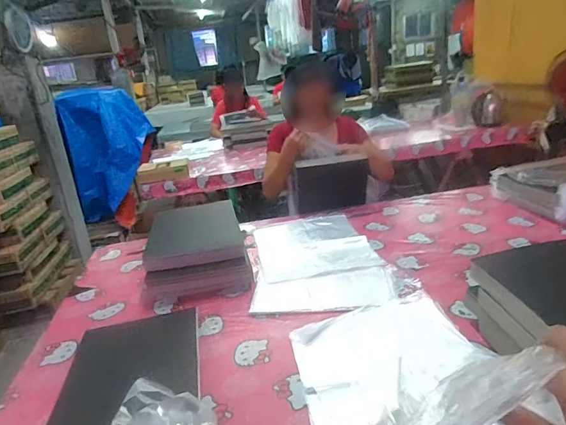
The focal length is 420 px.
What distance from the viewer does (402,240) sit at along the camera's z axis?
1278mm

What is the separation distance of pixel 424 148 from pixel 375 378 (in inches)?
82.49

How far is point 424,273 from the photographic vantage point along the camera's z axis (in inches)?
42.09

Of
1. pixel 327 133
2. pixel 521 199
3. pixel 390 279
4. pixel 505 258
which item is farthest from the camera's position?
pixel 327 133

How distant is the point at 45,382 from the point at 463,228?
117.3 cm

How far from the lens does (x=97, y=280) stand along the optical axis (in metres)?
1.222

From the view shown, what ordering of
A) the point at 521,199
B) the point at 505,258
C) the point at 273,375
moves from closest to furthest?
the point at 273,375
the point at 505,258
the point at 521,199

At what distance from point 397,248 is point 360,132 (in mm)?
660

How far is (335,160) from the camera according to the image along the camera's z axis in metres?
1.544

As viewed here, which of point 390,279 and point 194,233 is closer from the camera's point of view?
point 390,279

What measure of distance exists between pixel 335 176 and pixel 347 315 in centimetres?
73.9

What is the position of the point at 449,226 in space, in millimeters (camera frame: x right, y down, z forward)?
(526, 45, 1339)

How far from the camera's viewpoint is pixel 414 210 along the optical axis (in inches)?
58.92

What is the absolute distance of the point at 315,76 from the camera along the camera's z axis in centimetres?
175.0

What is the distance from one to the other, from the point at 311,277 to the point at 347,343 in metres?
0.284

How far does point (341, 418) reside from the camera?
25.31 inches

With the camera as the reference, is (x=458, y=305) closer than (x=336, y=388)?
No

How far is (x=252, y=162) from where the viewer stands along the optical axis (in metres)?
2.630

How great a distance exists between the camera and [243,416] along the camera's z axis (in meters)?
0.687

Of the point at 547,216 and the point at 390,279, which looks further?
the point at 547,216

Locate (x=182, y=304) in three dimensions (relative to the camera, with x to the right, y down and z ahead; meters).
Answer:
(-0.253, 0.231, 1.047)

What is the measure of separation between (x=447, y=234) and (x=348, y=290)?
0.460 m

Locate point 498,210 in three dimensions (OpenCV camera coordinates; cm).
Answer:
(71.3, -0.8, 140.7)
